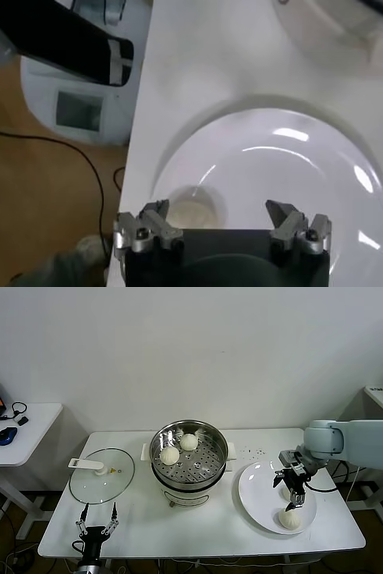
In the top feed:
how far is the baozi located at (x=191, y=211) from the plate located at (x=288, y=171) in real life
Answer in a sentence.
Between the plate located at (x=288, y=171) and the baozi located at (x=191, y=211), the distance is 144 millimeters.

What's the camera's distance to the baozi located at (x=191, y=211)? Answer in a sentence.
In camera coordinates, the baozi located at (x=191, y=211) has a depth of 319 millimeters.

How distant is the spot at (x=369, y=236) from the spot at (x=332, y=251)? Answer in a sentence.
The distance from the spot at (x=332, y=251) to the spot at (x=369, y=236) is 51 millimeters.

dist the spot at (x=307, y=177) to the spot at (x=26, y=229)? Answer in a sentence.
Measured in 3D, the distance from the spot at (x=307, y=177) to the spot at (x=26, y=229) is 1325 millimeters.

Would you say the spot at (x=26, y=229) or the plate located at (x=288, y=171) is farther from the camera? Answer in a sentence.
Ranking the spot at (x=26, y=229) and the plate located at (x=288, y=171) by depth, the farther comes out as the spot at (x=26, y=229).

